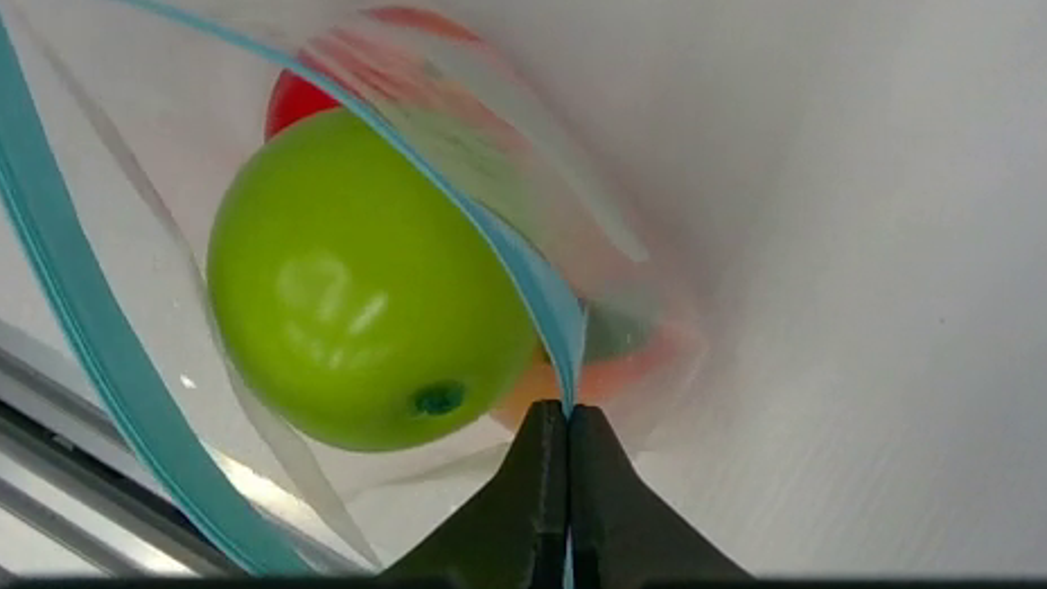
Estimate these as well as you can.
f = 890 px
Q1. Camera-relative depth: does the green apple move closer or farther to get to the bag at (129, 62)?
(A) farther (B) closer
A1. (A) farther

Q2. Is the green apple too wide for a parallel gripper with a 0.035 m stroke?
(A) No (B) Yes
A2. (B) Yes

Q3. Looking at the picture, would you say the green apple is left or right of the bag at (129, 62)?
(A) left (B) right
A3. (B) right

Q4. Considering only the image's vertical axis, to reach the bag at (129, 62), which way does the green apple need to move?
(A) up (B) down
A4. (A) up

